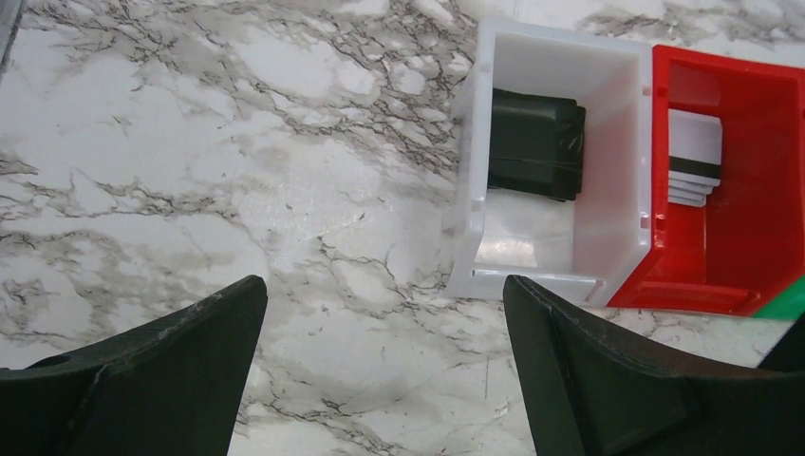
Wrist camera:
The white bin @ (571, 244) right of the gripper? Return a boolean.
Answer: True
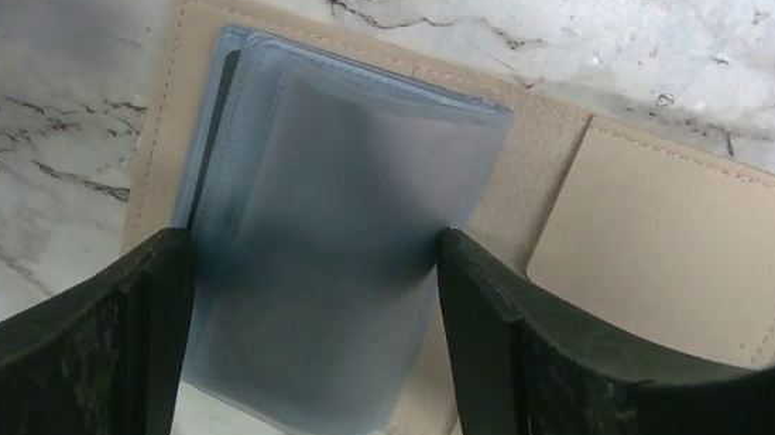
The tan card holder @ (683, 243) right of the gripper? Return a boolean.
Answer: True
